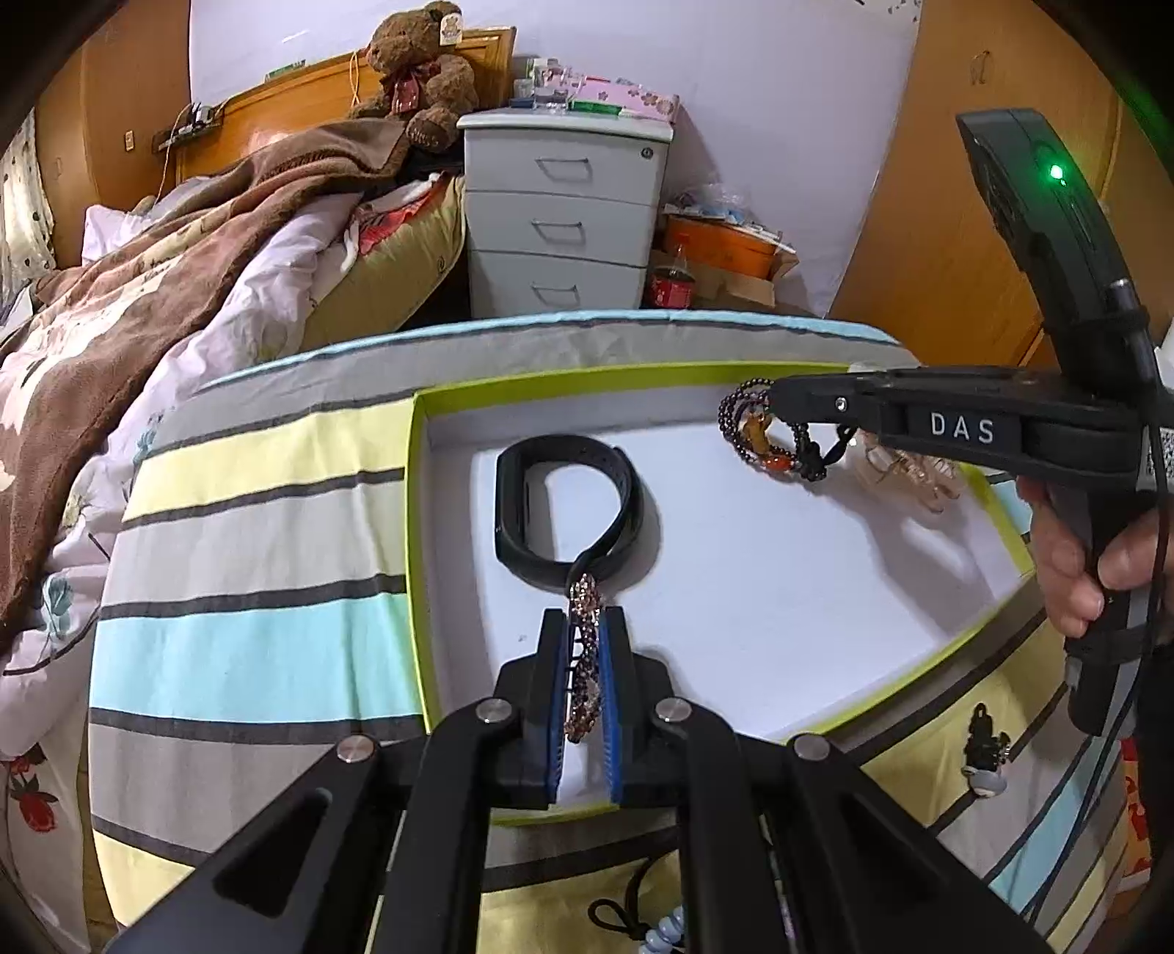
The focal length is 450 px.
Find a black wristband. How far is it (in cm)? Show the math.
Pixel: (605, 555)
Edges: (495, 511), (642, 515)
Span in pixels = √((642 − 495)² + (515 − 511)²) = 147 px
True span ≈ 5.2 cm
Distance from the camera = focal length × true span ÷ span in pixels = 450 × 5.2 ÷ 147 = 15.9 cm
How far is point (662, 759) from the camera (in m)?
0.071
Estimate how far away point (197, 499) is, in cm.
16.3
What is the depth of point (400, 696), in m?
0.128
